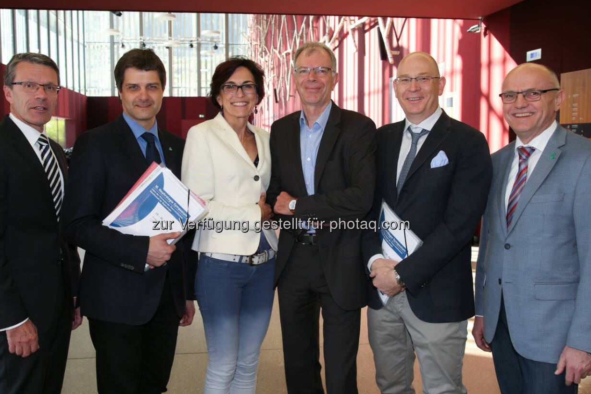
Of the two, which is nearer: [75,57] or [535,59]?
[535,59]

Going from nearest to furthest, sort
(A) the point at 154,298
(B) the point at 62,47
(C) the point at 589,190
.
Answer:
(C) the point at 589,190
(A) the point at 154,298
(B) the point at 62,47

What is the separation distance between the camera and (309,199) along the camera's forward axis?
82.2 inches

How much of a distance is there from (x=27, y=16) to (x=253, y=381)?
21.3 metres

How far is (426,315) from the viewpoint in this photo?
2.09 m

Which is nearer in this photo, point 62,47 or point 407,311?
point 407,311

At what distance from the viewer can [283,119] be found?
2423 mm

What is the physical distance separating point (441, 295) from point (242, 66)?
1.39 meters

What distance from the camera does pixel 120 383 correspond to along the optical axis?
2.01 metres

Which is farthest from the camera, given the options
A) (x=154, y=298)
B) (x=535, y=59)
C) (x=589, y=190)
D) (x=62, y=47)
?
(x=62, y=47)

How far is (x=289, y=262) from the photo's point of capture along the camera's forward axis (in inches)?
88.2

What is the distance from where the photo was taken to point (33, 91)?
2033 millimetres

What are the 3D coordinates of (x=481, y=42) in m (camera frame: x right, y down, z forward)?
(2.89, -2.40, 7.36)

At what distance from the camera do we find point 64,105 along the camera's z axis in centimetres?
2143

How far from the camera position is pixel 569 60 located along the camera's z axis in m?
5.83

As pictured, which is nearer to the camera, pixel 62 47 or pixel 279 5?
pixel 279 5

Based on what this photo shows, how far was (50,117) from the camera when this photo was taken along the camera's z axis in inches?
83.3

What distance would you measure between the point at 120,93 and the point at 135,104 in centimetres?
13

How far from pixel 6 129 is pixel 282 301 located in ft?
4.66

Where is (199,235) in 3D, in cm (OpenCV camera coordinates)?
(-45, 18, 220)

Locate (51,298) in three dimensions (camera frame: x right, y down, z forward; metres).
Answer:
(-1.03, 0.43, 1.98)

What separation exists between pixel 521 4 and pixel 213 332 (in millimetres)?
6621

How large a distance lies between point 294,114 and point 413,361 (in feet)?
4.45
